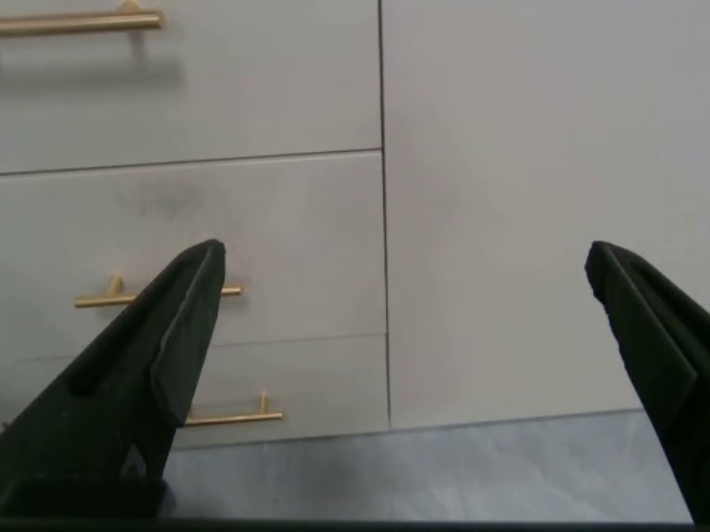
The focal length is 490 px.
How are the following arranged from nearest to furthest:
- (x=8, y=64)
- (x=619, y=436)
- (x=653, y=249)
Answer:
(x=8, y=64)
(x=653, y=249)
(x=619, y=436)

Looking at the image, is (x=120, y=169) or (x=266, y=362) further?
(x=266, y=362)

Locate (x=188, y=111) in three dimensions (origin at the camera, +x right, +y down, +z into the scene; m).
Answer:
(-0.107, -0.100, 0.316)

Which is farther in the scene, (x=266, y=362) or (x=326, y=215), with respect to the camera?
(x=266, y=362)

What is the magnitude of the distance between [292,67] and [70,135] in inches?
6.13

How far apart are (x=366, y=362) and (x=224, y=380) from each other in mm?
161

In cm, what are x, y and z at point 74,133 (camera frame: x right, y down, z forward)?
(-18.4, -8.7, 32.4)

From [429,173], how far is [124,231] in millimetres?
241

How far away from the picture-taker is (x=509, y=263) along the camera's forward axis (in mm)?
437

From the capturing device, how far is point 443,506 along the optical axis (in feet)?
2.19

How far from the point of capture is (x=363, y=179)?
36.0cm

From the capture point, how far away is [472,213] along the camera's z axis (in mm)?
391

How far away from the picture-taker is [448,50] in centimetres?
29.3

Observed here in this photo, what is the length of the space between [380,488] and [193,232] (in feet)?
1.59

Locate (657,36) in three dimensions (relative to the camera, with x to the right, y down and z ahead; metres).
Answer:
(0.186, -0.142, 0.288)

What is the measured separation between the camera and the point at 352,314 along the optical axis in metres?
0.47

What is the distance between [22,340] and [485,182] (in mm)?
458

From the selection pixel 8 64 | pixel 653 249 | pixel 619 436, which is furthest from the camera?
pixel 619 436

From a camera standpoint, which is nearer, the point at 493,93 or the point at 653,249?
the point at 493,93

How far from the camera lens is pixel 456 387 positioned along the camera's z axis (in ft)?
1.95

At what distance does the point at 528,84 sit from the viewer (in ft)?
1.02

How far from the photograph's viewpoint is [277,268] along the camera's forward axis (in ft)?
1.39

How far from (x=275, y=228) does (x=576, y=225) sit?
0.829ft
